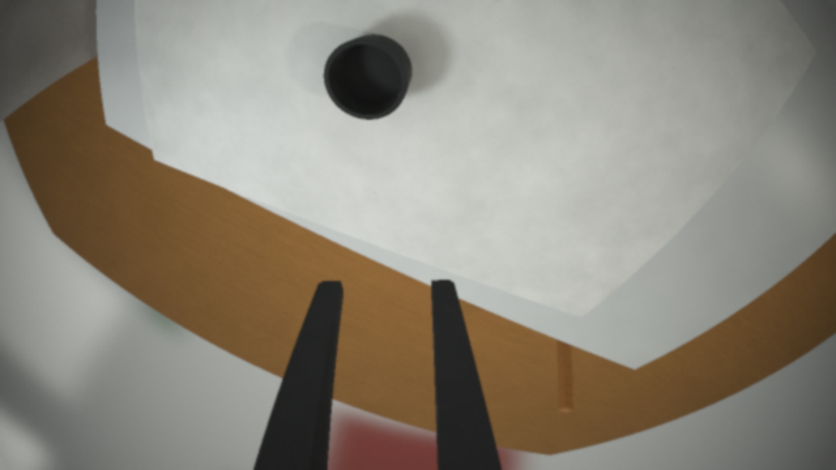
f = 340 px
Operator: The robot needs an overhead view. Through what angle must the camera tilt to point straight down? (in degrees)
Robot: 46°
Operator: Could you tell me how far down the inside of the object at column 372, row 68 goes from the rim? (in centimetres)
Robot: 2 centimeters
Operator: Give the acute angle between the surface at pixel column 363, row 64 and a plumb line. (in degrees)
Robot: 90°
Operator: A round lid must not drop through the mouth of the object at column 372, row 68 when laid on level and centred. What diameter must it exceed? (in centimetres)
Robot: 5 centimeters
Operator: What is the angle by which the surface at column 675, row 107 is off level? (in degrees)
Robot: 0°
